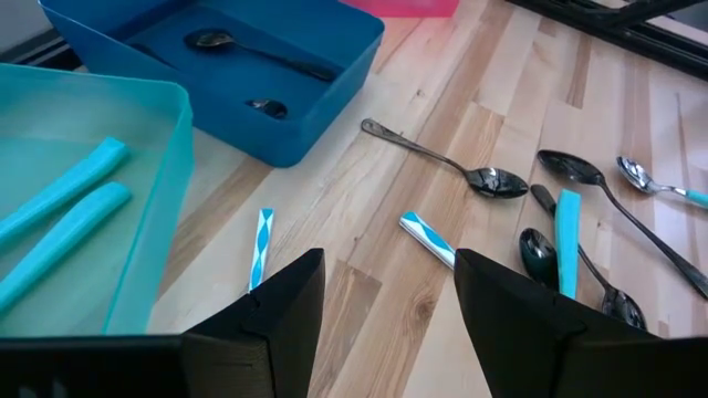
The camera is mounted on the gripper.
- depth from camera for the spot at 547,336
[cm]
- 6.3 cm
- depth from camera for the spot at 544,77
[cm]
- 48.0 cm
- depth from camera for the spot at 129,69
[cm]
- 29.6 cm
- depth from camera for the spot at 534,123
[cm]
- 42.2 cm
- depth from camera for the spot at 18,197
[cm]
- 26.6 cm
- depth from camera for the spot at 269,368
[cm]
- 5.8 cm
